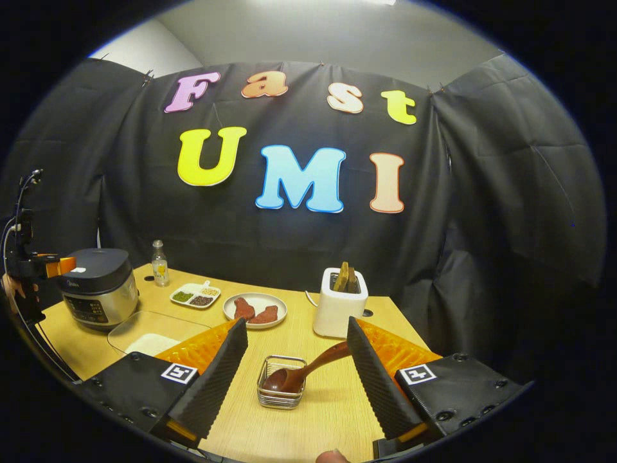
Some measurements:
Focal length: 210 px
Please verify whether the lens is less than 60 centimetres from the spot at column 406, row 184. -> no
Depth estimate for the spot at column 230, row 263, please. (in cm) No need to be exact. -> 85
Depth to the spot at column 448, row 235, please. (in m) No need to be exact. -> 0.81
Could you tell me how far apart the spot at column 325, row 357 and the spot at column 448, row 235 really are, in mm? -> 872
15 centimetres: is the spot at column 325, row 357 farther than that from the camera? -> yes
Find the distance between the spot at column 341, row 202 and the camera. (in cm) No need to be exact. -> 84
